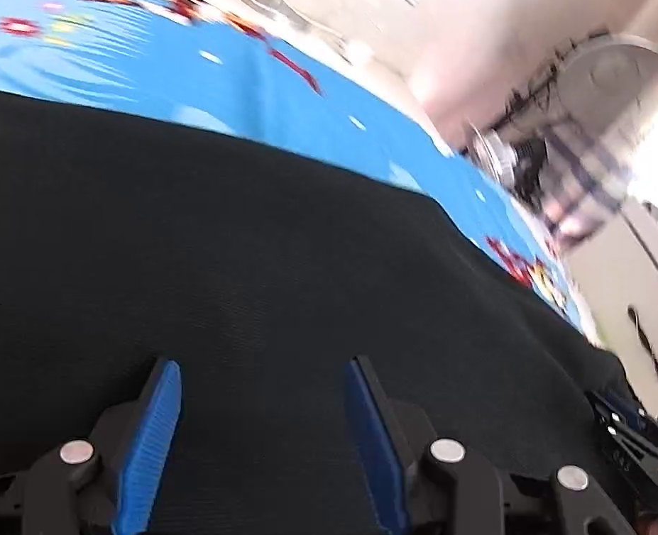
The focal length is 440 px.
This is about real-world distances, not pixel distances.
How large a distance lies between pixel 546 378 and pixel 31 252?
0.310 meters

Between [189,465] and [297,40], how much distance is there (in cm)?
67.8

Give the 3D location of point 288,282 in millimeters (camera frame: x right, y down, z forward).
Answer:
(-17, 6, 183)

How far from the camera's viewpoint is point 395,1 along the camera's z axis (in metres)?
0.810

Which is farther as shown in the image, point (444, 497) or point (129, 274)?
point (129, 274)

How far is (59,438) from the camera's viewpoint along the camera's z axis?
9.8cm

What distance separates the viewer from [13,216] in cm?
12.1

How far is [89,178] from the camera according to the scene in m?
0.149

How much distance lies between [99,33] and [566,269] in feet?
2.164

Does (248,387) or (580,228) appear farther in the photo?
(580,228)

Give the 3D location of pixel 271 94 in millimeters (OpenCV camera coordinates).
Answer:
(-44, -140, 332)

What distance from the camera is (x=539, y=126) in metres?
0.890

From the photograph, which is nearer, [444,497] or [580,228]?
[444,497]

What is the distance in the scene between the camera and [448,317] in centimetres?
24.0

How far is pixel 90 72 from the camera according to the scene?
0.216m

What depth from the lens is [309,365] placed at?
16.5 cm

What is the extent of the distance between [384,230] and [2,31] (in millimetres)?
276

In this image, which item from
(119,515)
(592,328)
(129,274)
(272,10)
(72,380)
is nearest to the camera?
(119,515)

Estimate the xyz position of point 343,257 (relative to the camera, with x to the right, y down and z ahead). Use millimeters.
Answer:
(7, -5, 212)

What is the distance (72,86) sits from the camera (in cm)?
19.8

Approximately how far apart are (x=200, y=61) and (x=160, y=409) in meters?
0.292

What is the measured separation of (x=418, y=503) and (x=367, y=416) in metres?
0.029

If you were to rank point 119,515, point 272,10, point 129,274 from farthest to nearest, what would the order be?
1. point 272,10
2. point 129,274
3. point 119,515
